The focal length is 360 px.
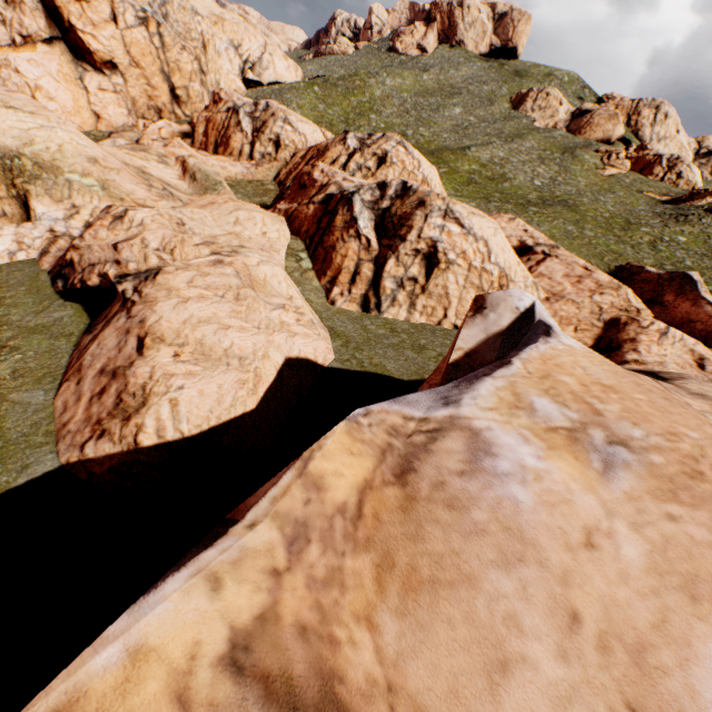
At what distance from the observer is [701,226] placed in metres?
39.0

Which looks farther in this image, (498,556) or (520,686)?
(498,556)

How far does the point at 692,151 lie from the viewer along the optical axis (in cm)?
7925

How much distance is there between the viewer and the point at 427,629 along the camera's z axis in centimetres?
291

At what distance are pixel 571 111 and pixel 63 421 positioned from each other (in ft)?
311

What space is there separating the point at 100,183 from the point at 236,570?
2497 centimetres

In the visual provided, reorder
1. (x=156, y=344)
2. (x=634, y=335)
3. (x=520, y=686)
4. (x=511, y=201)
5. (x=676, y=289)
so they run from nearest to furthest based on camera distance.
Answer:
(x=520, y=686)
(x=156, y=344)
(x=634, y=335)
(x=676, y=289)
(x=511, y=201)

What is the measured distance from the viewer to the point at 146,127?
151 ft

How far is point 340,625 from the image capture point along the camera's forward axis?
8.86 feet

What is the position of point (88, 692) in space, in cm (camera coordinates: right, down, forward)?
(-112, 141, 149)

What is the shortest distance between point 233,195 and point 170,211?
13797 mm

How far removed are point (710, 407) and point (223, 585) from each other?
807cm

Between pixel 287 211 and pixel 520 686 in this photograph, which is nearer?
pixel 520 686

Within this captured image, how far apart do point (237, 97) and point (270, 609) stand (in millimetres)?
55022

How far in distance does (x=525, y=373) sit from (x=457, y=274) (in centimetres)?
1438

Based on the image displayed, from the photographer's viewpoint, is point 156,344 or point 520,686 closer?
point 520,686

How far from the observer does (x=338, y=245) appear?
2031 cm

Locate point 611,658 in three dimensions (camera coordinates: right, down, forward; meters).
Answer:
(2.11, 2.50, 2.94)

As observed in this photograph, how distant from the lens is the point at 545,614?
10.1ft

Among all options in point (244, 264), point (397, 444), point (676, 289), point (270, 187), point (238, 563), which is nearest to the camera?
point (238, 563)

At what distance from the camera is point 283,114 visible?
4031cm

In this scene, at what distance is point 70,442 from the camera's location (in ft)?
32.7

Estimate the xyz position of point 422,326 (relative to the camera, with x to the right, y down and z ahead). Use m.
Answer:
(3.56, -1.59, 19.17)
